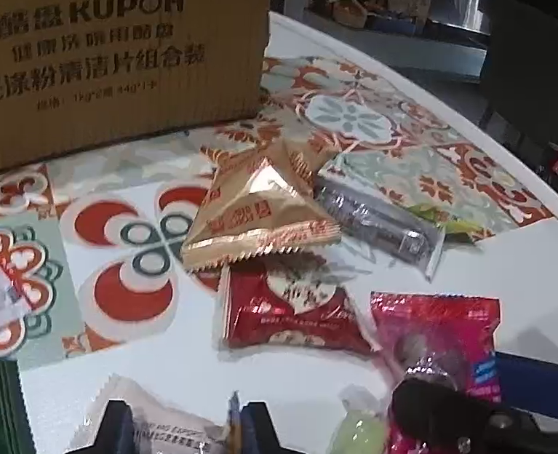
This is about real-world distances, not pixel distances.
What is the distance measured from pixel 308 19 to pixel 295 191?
2531 millimetres

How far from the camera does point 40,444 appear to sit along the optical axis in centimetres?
12.0

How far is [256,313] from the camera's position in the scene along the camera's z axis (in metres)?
0.16

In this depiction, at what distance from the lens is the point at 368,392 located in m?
0.16

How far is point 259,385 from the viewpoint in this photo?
0.16 metres

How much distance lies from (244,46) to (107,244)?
0.16m

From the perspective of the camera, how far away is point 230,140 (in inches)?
11.54

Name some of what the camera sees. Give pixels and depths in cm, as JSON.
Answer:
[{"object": "gold pyramid-shaped packet", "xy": [255, 214], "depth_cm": 19.3}, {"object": "white table", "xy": [517, 273], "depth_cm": 24.4}, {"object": "heart design", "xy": [299, 303], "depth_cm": 16.6}, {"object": "small pale green sweet", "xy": [353, 449], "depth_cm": 13.2}, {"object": "brown cardboard box", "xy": [66, 41], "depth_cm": 20.6}, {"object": "tile-patterned mat", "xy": [117, 260], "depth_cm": 19.3}]

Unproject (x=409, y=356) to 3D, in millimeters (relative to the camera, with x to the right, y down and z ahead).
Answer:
(50, 46, 158)

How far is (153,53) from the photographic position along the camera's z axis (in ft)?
0.79

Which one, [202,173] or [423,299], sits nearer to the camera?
[423,299]

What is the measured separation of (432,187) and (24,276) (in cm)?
25.3

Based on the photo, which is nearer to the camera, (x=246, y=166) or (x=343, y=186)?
(x=246, y=166)

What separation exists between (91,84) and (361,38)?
7.601ft

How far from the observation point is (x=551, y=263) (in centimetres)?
26.2

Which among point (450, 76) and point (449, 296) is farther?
point (450, 76)

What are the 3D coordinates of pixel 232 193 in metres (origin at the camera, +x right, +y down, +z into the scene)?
(-0.020, -0.014, 0.195)

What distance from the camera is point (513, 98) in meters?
1.37
